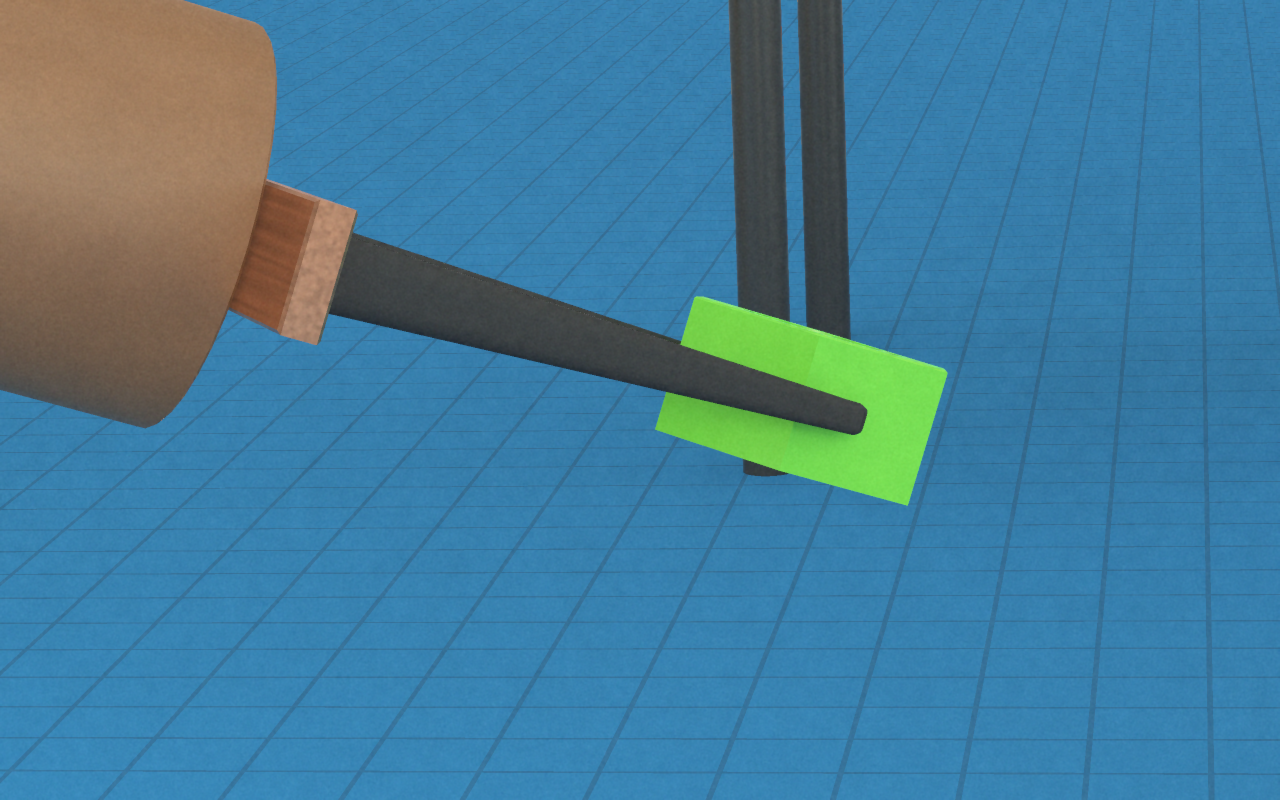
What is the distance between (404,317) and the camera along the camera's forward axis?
54.1 cm

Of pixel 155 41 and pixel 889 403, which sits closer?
pixel 155 41

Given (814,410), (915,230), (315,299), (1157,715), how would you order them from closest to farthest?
(315,299), (814,410), (1157,715), (915,230)

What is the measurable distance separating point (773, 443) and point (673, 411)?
1.8 cm

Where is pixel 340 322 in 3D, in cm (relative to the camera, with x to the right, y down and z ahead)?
(-20.0, -5.2, 274.0)

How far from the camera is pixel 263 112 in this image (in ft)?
1.811

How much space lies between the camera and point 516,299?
0.551m

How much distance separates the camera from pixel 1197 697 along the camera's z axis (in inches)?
68.92

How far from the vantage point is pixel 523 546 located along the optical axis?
2.074 meters

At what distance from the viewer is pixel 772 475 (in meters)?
2.218

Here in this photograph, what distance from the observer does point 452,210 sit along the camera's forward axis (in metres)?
3.225

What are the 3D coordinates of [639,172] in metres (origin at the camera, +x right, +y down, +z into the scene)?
(0.000, -0.188, 3.399)

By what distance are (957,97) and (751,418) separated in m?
3.251

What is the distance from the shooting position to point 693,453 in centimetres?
228.3

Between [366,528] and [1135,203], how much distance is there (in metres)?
1.154

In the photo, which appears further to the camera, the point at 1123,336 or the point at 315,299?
the point at 1123,336

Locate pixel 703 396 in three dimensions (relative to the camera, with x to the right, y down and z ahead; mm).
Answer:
(9, 0, 570)

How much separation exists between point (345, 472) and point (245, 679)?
1.439 feet

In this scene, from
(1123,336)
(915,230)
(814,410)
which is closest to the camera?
(814,410)

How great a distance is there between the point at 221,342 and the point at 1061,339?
1.793 ft

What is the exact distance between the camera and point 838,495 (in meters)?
2.165
